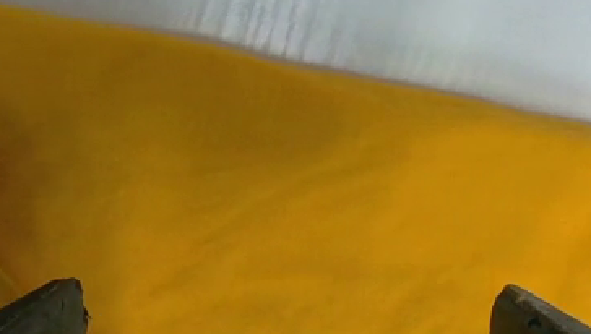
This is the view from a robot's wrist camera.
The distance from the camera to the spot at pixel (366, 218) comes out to 203 mm.
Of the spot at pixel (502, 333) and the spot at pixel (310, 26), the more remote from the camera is the spot at pixel (310, 26).
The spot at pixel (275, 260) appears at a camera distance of 195 mm.
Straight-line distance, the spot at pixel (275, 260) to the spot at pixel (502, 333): 74 mm.
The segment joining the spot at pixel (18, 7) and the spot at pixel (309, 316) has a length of 117 mm.
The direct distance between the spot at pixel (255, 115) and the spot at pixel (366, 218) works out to 49 mm.
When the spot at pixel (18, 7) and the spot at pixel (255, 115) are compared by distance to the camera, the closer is the spot at pixel (18, 7).
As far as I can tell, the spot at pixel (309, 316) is 208 mm from the camera.
